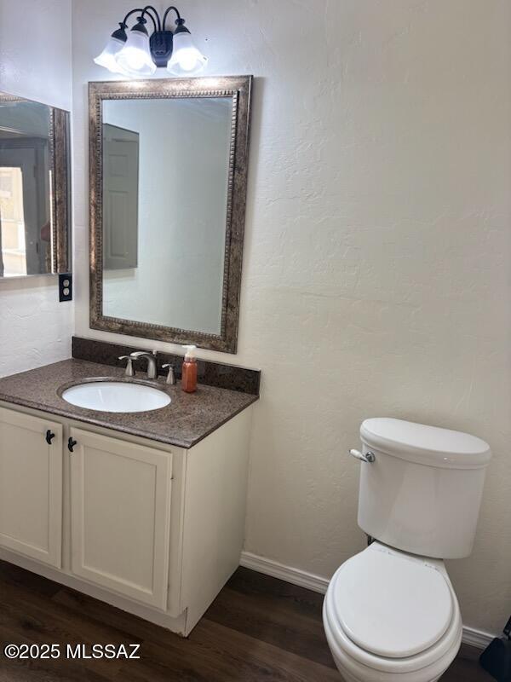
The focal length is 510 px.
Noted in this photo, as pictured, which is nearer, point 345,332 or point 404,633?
point 404,633

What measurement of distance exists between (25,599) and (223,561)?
74cm

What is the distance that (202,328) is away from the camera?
2102 mm

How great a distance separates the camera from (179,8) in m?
1.92

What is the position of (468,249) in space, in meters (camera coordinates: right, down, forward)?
(0.70, -0.30, 1.68)

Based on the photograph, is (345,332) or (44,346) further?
(44,346)

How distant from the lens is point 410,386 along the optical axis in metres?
1.83

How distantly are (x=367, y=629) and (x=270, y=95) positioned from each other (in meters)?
1.72

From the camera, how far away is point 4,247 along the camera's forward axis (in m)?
1.92

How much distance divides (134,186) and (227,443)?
1.11m

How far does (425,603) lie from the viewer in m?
1.42

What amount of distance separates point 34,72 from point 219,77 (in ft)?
2.40

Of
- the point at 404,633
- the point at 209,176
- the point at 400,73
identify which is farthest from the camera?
the point at 209,176

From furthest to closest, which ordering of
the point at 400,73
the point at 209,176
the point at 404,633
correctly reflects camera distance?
1. the point at 209,176
2. the point at 400,73
3. the point at 404,633

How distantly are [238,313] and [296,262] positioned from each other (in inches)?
12.2

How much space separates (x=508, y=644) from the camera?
1737mm

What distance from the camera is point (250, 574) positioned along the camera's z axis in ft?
7.17

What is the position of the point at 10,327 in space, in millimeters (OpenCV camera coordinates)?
(-979, -53, 2059)

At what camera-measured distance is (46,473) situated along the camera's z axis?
1840mm

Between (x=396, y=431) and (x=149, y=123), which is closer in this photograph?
(x=396, y=431)

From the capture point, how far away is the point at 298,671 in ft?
5.64

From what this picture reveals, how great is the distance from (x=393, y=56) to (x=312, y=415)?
4.18ft

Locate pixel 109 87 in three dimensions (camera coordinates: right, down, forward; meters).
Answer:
(-0.59, -1.02, 2.07)
